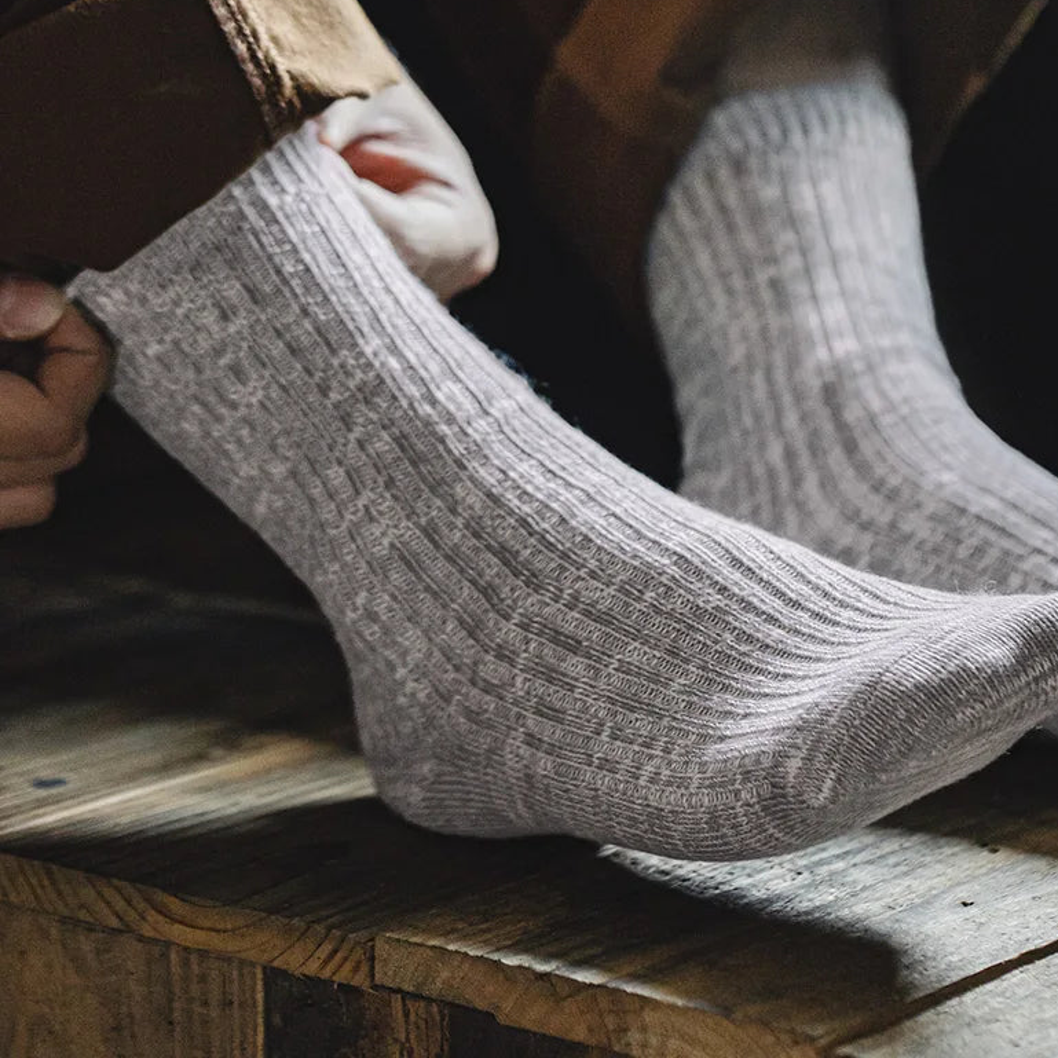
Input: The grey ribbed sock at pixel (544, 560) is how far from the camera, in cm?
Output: ~76.6 centimeters
